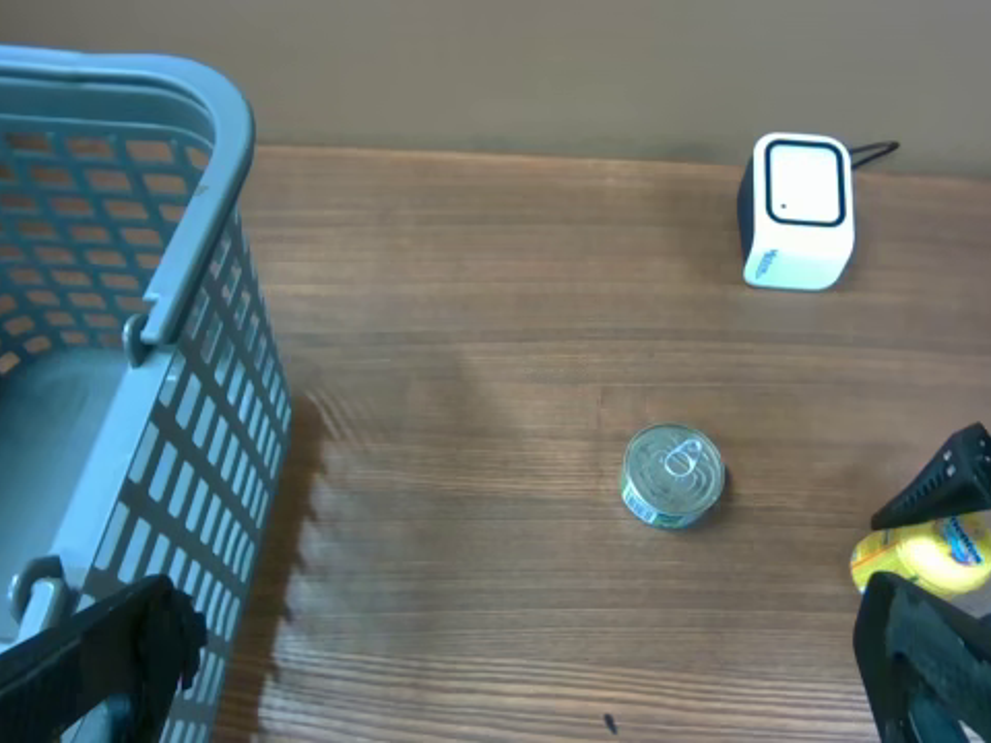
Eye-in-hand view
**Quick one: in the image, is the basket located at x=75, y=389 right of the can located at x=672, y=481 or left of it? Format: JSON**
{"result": "left"}

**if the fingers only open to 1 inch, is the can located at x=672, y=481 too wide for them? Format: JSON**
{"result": true}

